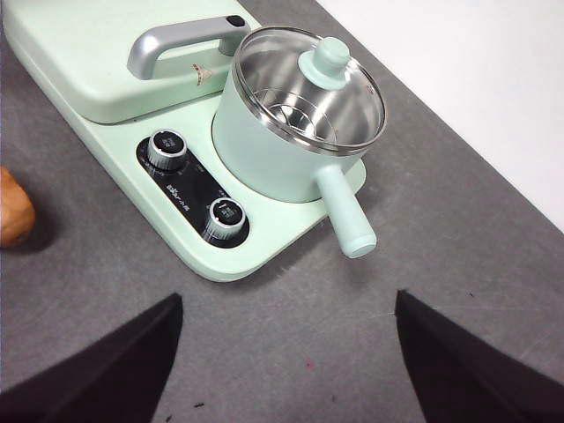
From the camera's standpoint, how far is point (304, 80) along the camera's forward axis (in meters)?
0.403

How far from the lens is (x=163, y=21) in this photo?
1.376 ft

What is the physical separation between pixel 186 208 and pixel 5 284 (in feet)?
0.493

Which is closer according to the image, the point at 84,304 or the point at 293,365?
the point at 84,304

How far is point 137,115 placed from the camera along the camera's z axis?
1.236ft

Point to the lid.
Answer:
(310,88)

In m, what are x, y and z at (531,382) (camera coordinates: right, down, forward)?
(0.044, 0.032, 0.073)

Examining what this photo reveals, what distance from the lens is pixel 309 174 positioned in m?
0.365

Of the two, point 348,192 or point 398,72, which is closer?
point 348,192

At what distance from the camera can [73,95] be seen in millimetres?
347

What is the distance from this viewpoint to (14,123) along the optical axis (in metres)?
0.388

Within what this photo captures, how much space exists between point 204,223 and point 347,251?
12.6 centimetres

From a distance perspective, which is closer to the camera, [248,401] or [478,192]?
[248,401]

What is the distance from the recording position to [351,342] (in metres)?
0.410

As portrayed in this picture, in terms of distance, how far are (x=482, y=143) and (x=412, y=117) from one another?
13.5cm

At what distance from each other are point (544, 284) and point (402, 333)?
1.936 ft

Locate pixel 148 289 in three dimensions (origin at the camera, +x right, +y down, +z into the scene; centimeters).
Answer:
(-12.6, 7.1, 35.6)

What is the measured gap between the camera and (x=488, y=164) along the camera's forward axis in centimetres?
70.7
